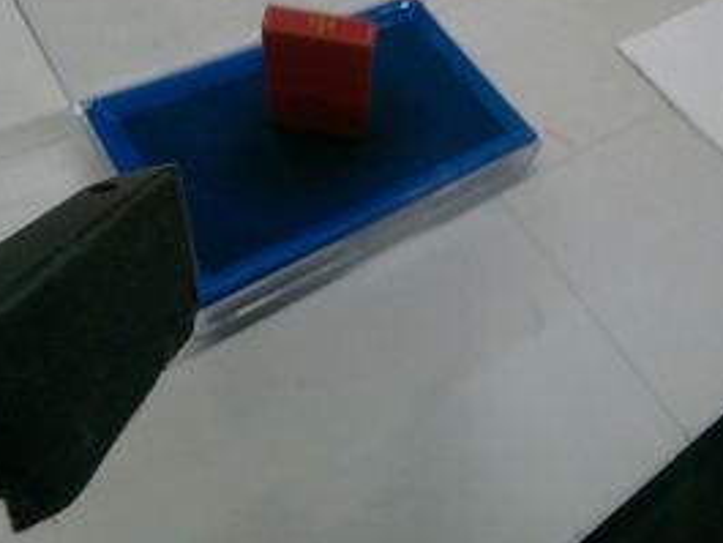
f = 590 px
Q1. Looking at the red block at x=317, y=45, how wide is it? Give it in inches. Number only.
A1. 1.2

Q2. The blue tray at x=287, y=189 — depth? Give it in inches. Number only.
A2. 7.6

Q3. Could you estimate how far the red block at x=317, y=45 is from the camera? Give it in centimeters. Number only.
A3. 17.3

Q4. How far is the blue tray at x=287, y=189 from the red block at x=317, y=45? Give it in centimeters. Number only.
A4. 4.7

